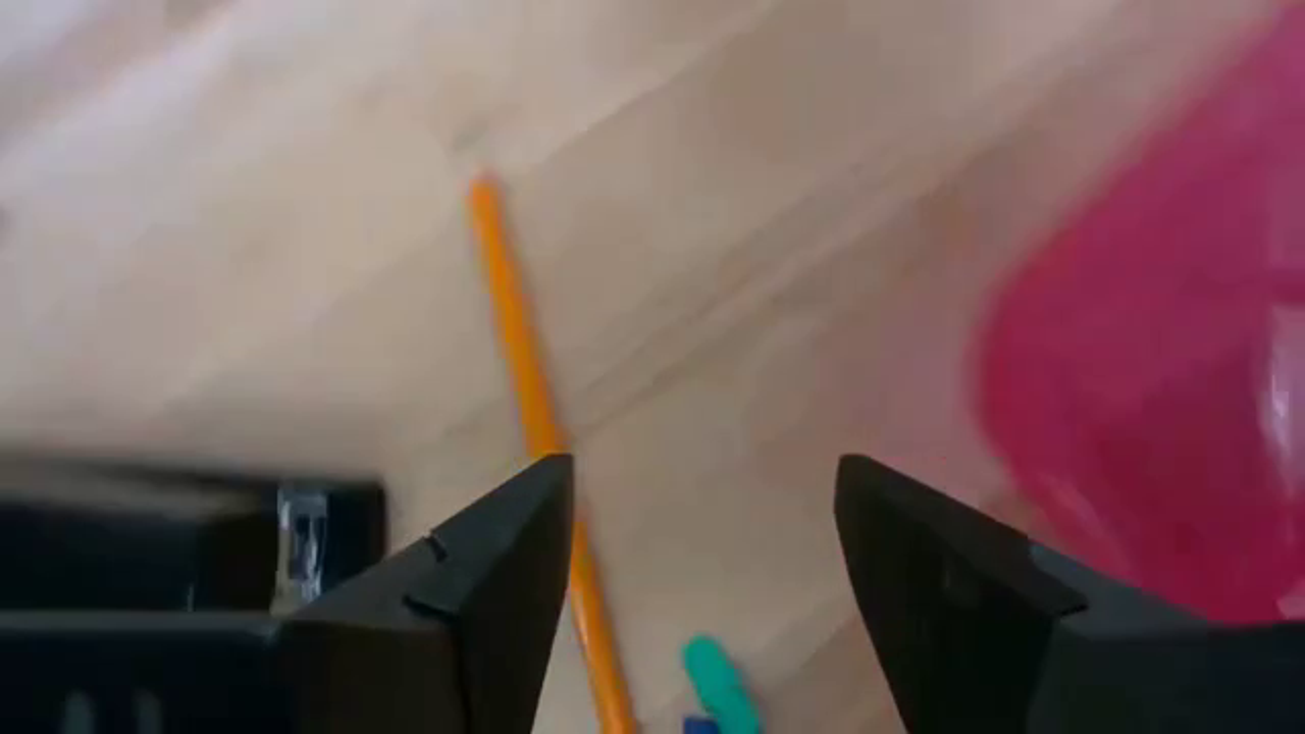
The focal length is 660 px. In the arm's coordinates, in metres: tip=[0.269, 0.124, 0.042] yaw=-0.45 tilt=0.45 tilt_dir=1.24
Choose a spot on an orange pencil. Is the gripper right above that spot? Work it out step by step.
Orange pencil: at (535, 416)
Going straight down, the gripper lands at: (710, 470)
Error right in the picture ≈ -0.045 m
Error up in the picture ≈ 0.014 m
Picture right, in the arm's axes = (cos(yaw), sin(yaw)) = (cos(-0.45), sin(-0.45)) = (0.900, -0.435)
Picture up, in the arm's axes = (-sin(yaw), cos(yaw)) = (0.435, 0.900)
Move = error right × picture right + error up × picture up = -0.045 × (0.900, -0.435) + 0.014 × (0.435, 0.900) = (-0.034, 0.032) m
New position = tip + move = (0.269, 0.124) + (-0.034, 0.032) = (0.235, 0.156) m
Distance to move = √((-0.034)² + 0.032²) = 0.047 m
Lined up (within 0.02 m)? 0.047 ≥ 0.02, so no
